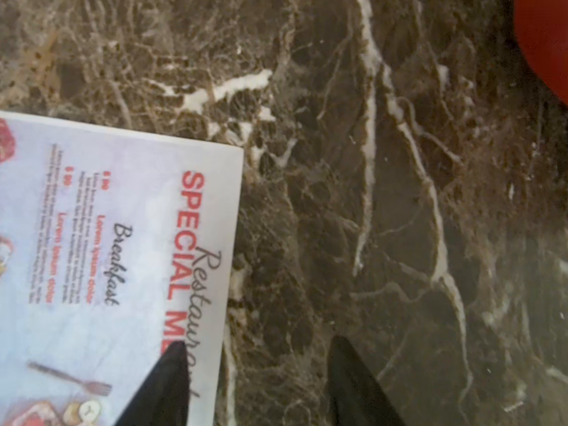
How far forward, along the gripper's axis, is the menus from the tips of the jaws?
2.7cm
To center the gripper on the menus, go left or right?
left
